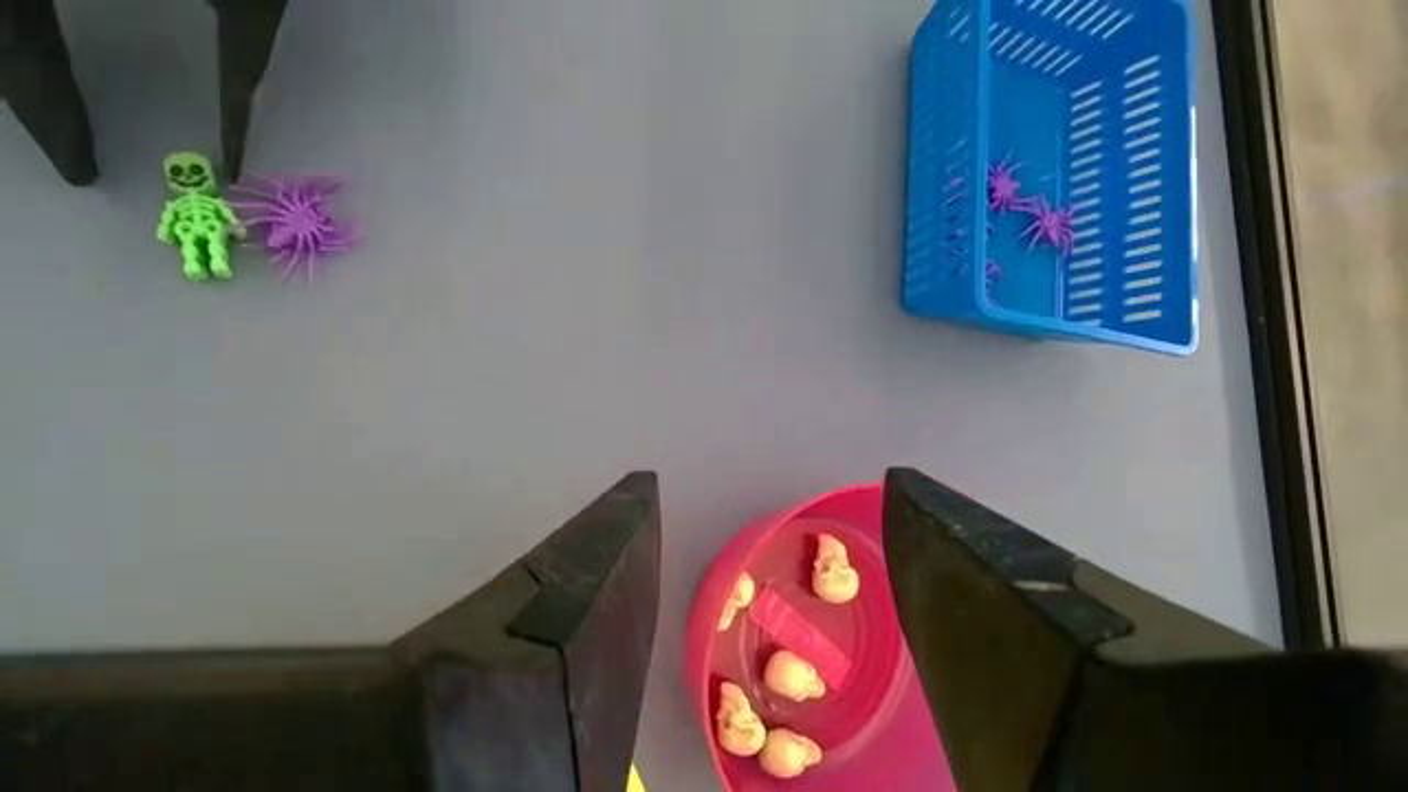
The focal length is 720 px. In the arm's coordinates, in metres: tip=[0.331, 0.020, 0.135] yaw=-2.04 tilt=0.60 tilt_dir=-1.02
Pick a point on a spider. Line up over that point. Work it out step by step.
Spider: pixel (298, 221)
Spot straight below the gripper: (595, 506)
Offset right in the picture ≈ -0.093 m
Offset up in the picture ≈ 0.084 m
Picture right, in the arm's axes = (cos(yaw), sin(yaw)) = (cos(-2.04), sin(-2.04)) = (-0.452, -0.892)
Picture up, in the arm's axes = (-sin(yaw), cos(yaw)) = (0.892, -0.452)
Move = offset right * picture right + offset up * picture up = -0.093 * (-0.452, -0.892) + 0.084 * (0.892, -0.452) = (0.117, 0.045) m
New position = tip + move = (0.331, 0.020) + (0.117, 0.045) = (0.448, 0.065) m
Distance to move = sqrt(0.117^2 + 0.045^2) = 0.125 m
Lined up before moving (within 0.02 m)? 0.125 >= 0.02, so no
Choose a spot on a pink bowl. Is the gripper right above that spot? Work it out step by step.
Pink bowl: pixel (826, 663)
Spot straight below the gripper: (595, 506)
Offset right in the picture ≈ 0.087 m
Offset up in the picture ≈ -0.057 m
Picture right, in the arm's axes = (cos(yaw), sin(yaw)) = (cos(-2.04), sin(-2.04)) = (-0.452, -0.892)
Picture up, in the arm's axes = (-sin(yaw), cos(yaw)) = (0.892, -0.452)
Move = offset right * picture right + offset up * picture up = 0.087 * (-0.452, -0.892) + (-0.057) * (0.892, -0.452) = (-0.090, -0.052) m
New position = tip + move = (0.331, 0.020) + (-0.090, -0.052) = (0.241, -0.032) m
Distance to move = sqrt((-0.090)^2 + (-0.052)^2) = 0.104 m
Lined up (within 0.02 m)? 0.104 >= 0.02, so no
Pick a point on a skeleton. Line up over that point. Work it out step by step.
Skeleton: pixel (194, 212)
Spot straight below the gripper: (595, 506)
Offset right in the picture ≈ -0.118 m
Offset up in the picture ≈ 0.082 m
Picture right, in the arm's axes = (cos(yaw), sin(yaw)) = (cos(-2.04), sin(-2.04)) = (-0.452, -0.892)
Picture up, in the arm's axes = (-sin(yaw), cos(yaw)) = (0.892, -0.452)
Move = offset right * picture right + offset up * picture up = -0.118 * (-0.452, -0.892) + 0.082 * (0.892, -0.452) = (0.126, 0.068) m
New position = tip + move = (0.331, 0.020) + (0.126, 0.068) = (0.457, 0.088) m
Distance to move = sqrt(0.126^2 + 0.068^2) = 0.143 m
Lined up before moving (within 0.02 m)? 0.143 >= 0.02, so no
